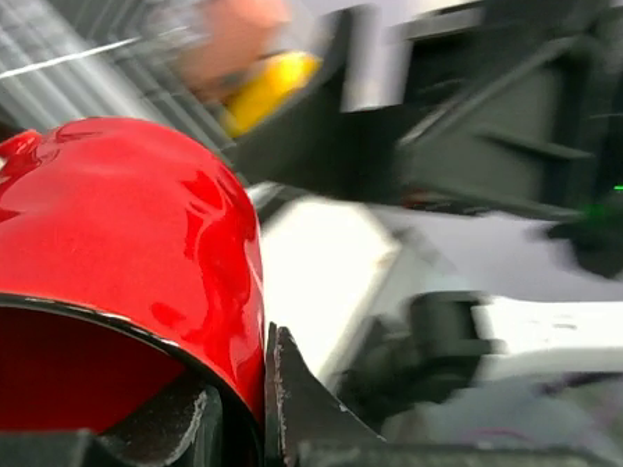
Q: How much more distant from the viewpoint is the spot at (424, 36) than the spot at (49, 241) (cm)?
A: approximately 17.9 cm
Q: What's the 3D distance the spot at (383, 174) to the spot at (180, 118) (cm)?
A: approximately 32.0 cm
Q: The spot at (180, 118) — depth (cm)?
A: approximately 53.5 cm
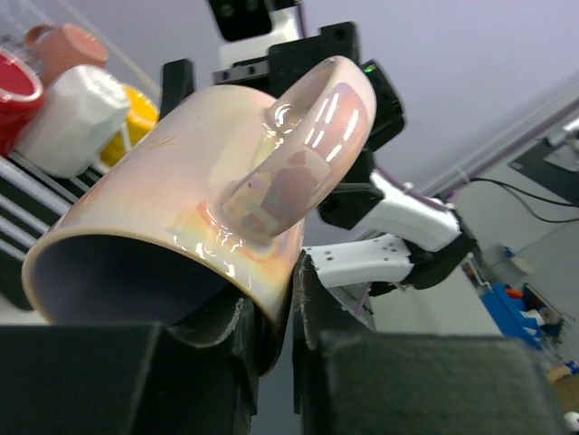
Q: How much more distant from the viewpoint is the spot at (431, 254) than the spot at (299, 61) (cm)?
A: approximately 27.1 cm
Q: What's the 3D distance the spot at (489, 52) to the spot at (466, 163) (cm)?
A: approximately 21.0 cm
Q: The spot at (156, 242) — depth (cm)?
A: approximately 9.4 cm
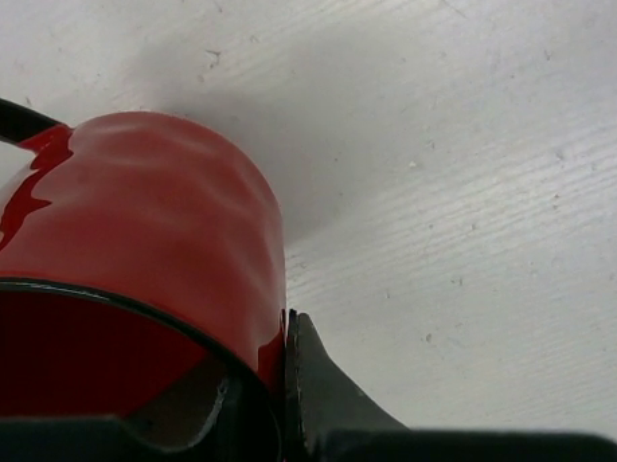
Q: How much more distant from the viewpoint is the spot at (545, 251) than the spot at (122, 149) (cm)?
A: approximately 7.3 cm
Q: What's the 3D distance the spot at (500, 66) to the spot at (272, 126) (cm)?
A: approximately 8.2 cm
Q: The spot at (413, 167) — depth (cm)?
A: approximately 19.5 cm
